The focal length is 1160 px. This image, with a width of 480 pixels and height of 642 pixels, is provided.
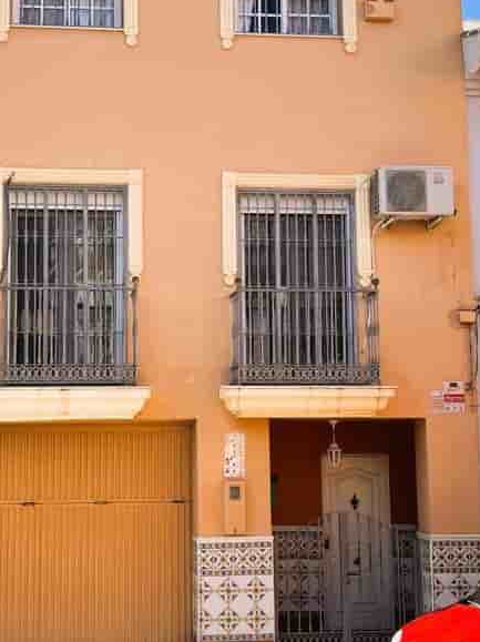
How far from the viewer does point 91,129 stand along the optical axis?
41.4 feet

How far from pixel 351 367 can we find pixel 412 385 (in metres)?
0.82

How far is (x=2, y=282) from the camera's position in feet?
40.2

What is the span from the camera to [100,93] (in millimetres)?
12664

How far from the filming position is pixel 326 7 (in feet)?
43.8

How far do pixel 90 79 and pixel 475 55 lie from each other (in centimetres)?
432

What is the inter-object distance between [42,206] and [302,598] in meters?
5.41

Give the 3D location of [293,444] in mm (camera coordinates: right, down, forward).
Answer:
(645, 1495, 14190)

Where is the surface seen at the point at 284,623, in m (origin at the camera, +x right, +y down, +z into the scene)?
(0.51, 3.47, 13.44)

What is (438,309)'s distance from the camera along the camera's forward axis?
13.0 m

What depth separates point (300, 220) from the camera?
1301 cm

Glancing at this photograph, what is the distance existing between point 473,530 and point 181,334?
3840 millimetres

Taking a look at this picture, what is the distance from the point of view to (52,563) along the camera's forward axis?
1267cm

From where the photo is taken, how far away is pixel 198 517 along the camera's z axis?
12455 mm

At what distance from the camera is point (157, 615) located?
12.8 m

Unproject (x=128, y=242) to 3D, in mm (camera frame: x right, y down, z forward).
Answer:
(-1216, -855, 12533)

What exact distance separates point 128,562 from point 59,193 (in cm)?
413

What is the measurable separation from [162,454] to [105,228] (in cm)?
260
